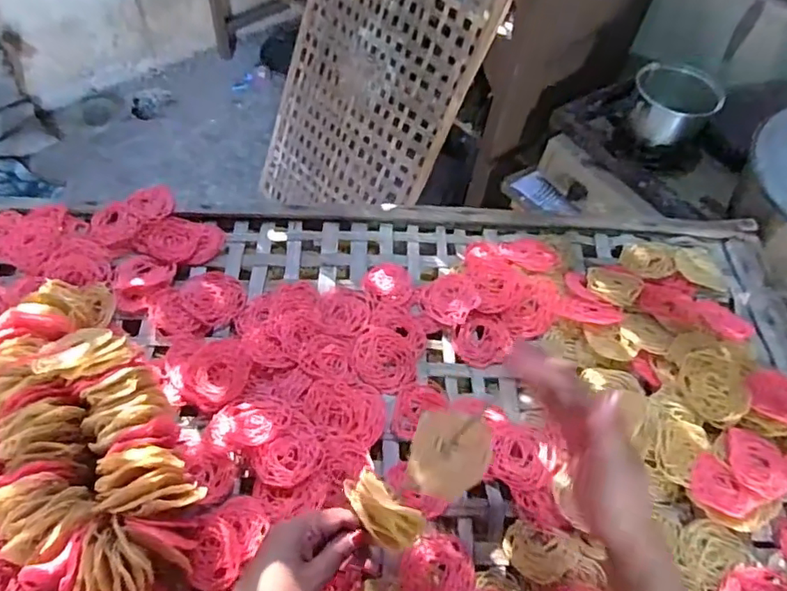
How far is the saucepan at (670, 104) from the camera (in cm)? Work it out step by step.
Edge pixels: (633, 104), (723, 104)
True size: about 20.8 cm
Size in the image = 723 - 633 = 90 px
Focal length: about 560 px
Distance = focal length * true size / size in the image = 560 * 20.8 / 90 = 129.4 cm
